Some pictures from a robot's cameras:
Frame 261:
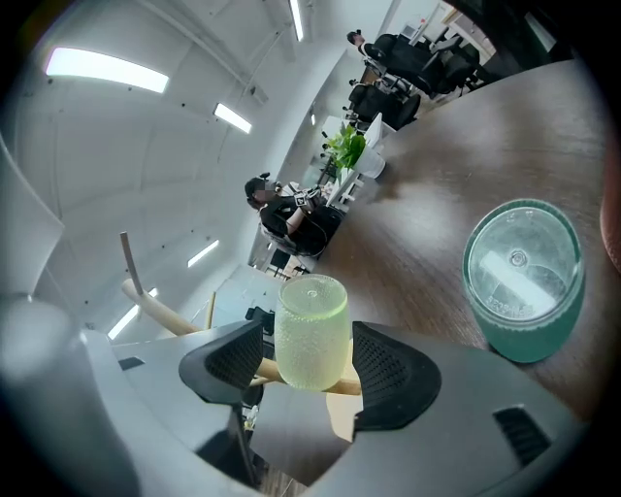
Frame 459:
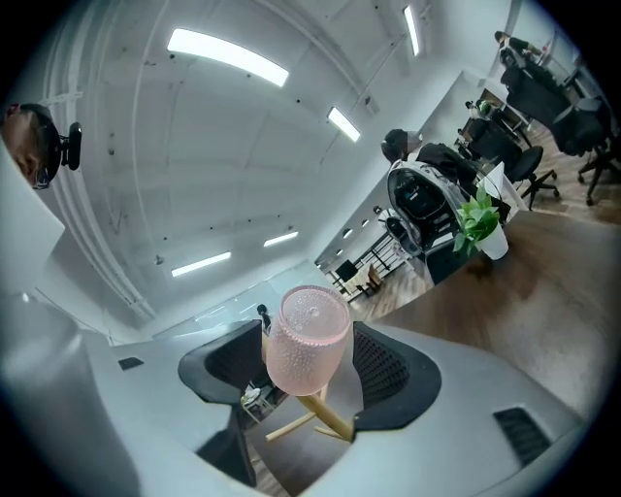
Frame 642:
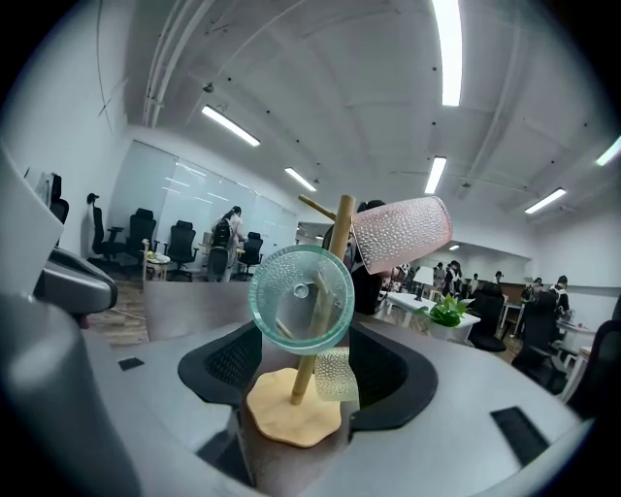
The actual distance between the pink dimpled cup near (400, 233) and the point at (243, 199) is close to 4.28 meters.
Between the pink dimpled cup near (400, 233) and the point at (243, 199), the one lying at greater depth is the point at (243, 199).
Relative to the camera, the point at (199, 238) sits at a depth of 3.04 meters.
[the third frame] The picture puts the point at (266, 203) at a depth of 4.33 meters.
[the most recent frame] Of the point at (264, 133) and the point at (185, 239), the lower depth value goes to the point at (185, 239).
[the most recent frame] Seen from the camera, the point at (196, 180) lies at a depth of 2.75 meters.
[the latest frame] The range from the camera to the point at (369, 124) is 2.25 meters.
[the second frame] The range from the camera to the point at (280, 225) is 4.99 meters.
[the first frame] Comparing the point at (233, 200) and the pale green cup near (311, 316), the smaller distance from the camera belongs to the pale green cup near (311, 316).
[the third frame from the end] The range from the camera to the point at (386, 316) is 0.20 meters.
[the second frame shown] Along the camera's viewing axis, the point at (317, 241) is 5.58 meters out.
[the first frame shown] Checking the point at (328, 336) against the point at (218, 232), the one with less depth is the point at (328, 336).
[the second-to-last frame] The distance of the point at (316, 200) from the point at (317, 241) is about 1.52 meters.
